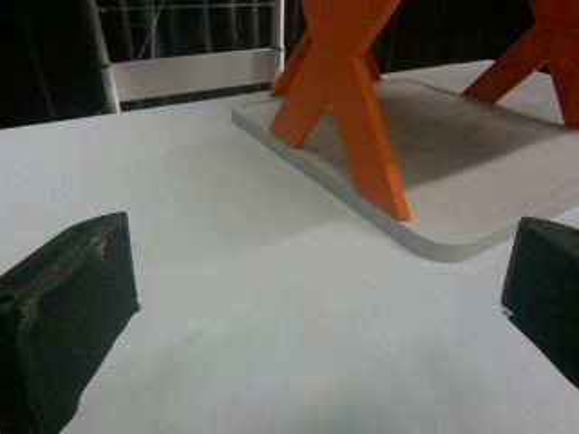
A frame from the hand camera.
Of the spot at pixel (281, 163) and the spot at pixel (279, 98), the camera is farther from the spot at pixel (279, 98).
In camera coordinates, the spot at pixel (161, 66) has a depth of 158.0cm.
When the spot at pixel (371, 38) and the spot at pixel (261, 26) are compared by distance to the camera, the closer is the spot at pixel (371, 38).
Measured from the camera, the spot at pixel (261, 393) is 13.8cm away.
Measured in 3D, the distance from the spot at pixel (371, 38) to the spot at pixel (261, 26) is 218.1cm.
The spot at pixel (236, 301) lies at roughly 17.5cm from the camera.
